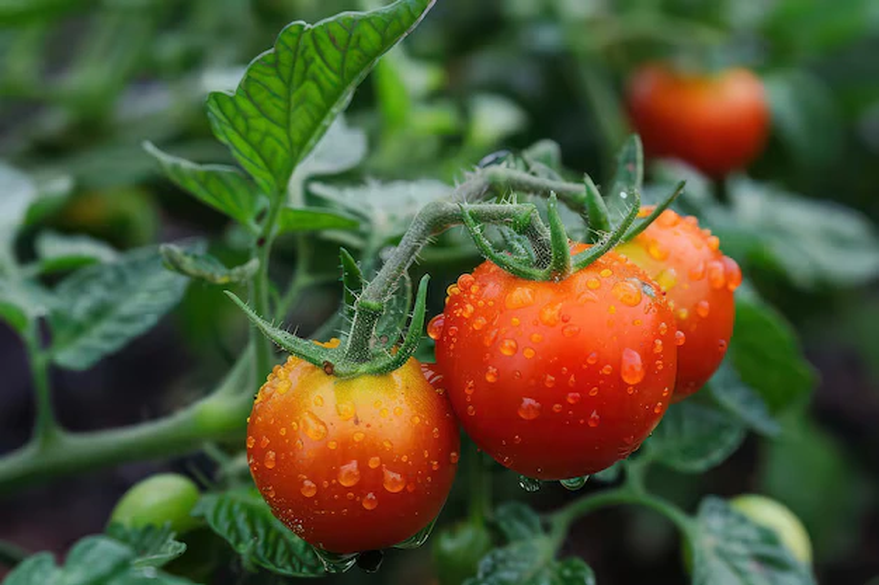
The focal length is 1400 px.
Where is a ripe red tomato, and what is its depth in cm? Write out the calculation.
Location: (558, 365)
Edge pixels: (437, 362), (676, 365)
Apparent size = sqrt((676 - 437)**2 + (365 - 362)**2) = 239 px
Real size ~ 5.0 cm
Depth = focal length * real size / apparent size = 1400 * 5.0 / 239 = 29.3 cm
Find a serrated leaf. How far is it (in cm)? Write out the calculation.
Location: (111, 306)
Edge pixels: (52, 354), (166, 270)
Apparent size = sqrt((166 - 52)**2 + (354 - 270)**2) = 142 px
Real size ~ 3.9 cm
Depth = focal length * real size / apparent size = 1400 * 3.9 / 142 = 38.5 cm
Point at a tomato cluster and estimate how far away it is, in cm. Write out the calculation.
Location: (496, 389)
Edge pixels: (260, 490), (740, 279)
Apparent size = sqrt((740 - 260)**2 + (490 - 279)**2) = 524 px
Real size ~ 11.0 cm
Depth = focal length * real size / apparent size = 1400 * 11.0 / 524 = 29.4 cm
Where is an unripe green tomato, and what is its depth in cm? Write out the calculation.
Location: (159, 502)
Edge pixels: (113, 511), (198, 497)
Apparent size = sqrt((198 - 113)**2 + (511 - 497)**2) = 86 px
Real size ~ 2.2 cm
Depth = focal length * real size / apparent size = 1400 * 2.2 / 86 = 35.8 cm
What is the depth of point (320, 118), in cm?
32.4
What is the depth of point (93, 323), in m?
0.387
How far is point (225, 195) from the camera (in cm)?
34.9
